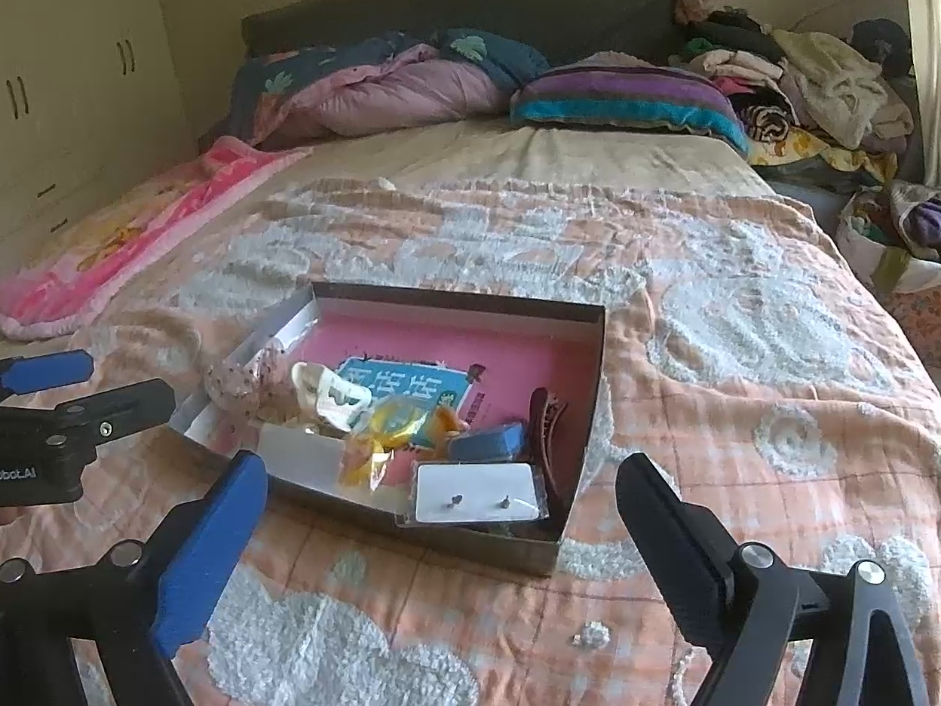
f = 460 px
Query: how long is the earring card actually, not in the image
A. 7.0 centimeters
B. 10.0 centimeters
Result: A
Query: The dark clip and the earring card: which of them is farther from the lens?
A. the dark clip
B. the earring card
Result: A
